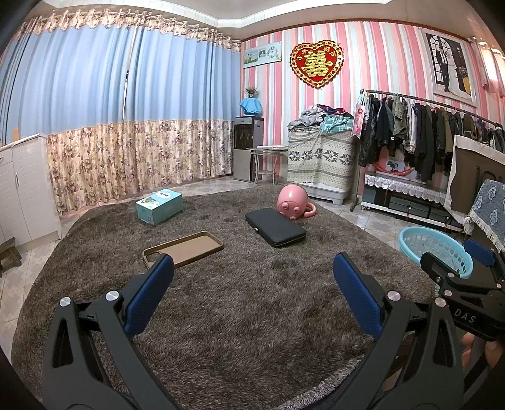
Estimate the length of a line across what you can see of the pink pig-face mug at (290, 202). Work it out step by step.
Real size ≈ 8.8 cm
Edge pixels: (276, 205), (309, 199)
Apparent size = √((309 − 276)² + (205 − 199)²) = 34 px
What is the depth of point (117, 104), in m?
1.665
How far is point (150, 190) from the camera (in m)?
2.341
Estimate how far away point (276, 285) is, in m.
0.262
